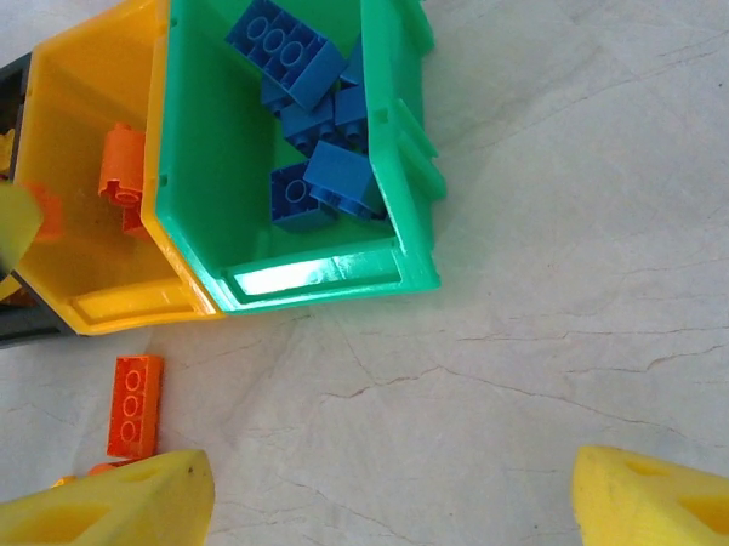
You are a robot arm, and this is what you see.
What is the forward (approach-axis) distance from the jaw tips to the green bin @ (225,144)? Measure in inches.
7.8 inches
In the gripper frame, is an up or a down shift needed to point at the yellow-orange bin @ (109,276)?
down
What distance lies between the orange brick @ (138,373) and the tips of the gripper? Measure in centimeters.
26.5 centimeters
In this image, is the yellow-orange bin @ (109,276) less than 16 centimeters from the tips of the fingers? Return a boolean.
false
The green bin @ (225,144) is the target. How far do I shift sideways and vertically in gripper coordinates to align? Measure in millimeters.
88 millimeters to the left, 31 millimeters up
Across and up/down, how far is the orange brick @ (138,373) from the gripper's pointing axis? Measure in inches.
6.3 inches to the left, 4.3 inches down
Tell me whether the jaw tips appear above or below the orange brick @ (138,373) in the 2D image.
below
